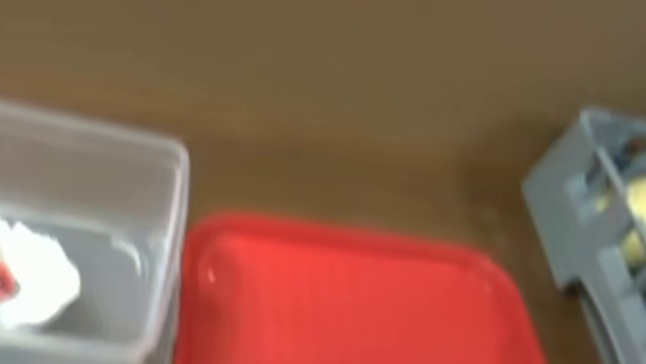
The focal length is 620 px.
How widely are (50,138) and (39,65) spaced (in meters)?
0.221

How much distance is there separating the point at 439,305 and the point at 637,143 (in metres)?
0.306

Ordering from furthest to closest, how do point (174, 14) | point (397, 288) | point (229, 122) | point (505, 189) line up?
point (505, 189) > point (229, 122) > point (174, 14) > point (397, 288)

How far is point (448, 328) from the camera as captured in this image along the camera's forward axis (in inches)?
20.59

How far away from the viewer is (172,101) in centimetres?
64.9

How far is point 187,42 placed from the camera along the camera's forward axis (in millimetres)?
619

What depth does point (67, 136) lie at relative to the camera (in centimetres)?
43.4

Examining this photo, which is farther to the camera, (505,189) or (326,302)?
(505,189)

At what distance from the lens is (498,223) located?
0.658 meters

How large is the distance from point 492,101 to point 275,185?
0.272 m

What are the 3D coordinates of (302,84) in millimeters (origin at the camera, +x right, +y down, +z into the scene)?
(-25, -102, 668)

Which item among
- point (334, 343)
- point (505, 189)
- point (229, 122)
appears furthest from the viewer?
point (505, 189)

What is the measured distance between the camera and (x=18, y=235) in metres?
0.397

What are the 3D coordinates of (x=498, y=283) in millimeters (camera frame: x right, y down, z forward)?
(156, 92, 575)

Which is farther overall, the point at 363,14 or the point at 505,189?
the point at 505,189

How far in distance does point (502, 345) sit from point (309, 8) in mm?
354

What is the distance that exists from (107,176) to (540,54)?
460mm

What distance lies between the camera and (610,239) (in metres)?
0.573

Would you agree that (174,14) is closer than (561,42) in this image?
Yes

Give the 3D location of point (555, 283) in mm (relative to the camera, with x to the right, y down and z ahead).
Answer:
(220, 98, 615)

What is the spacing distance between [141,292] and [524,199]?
0.439 m

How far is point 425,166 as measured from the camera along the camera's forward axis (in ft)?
2.283

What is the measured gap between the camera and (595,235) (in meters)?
0.592
